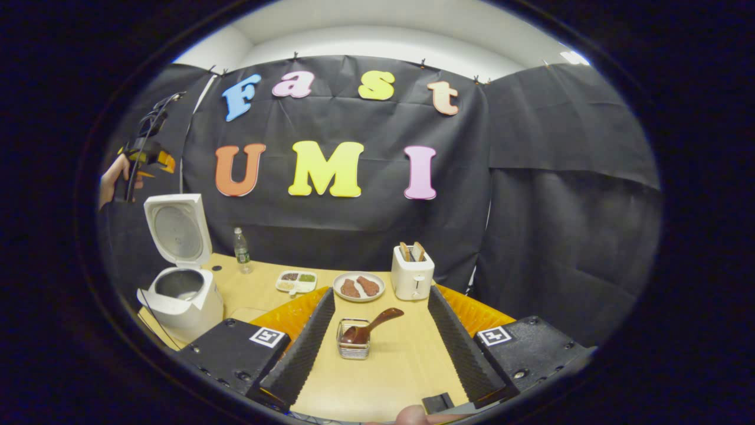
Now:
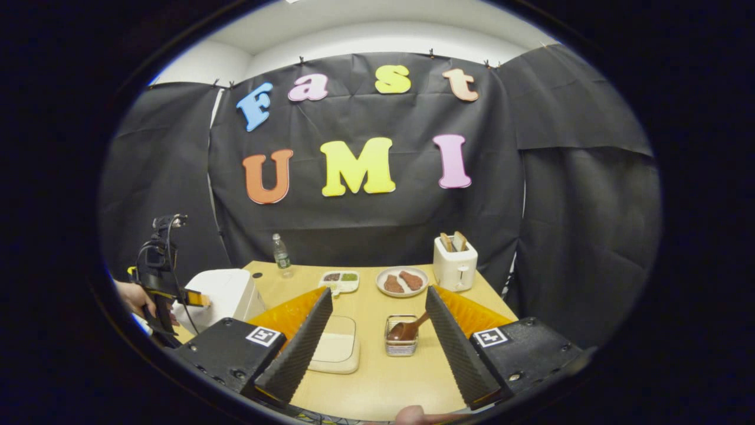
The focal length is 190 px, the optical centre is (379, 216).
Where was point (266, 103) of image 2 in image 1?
[251, 94]
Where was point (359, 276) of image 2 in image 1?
[317, 278]
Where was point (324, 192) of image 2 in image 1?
[290, 191]
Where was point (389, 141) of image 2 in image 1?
[361, 147]
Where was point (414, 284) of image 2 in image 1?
[371, 290]
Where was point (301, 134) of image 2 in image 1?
[277, 130]
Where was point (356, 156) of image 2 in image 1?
[326, 158]
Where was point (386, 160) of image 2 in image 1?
[355, 165]
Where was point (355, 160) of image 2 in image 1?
[325, 162]
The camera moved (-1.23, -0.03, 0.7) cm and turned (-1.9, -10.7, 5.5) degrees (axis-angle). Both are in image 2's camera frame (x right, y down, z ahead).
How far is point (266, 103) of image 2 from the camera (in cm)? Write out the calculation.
In image 1: (251, 94)
Lens distortion: too large to triangulate
Depth: about 75.7 cm
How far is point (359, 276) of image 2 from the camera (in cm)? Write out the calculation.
In image 1: (317, 278)
Lens distortion: too large to triangulate
Depth: about 75.0 cm
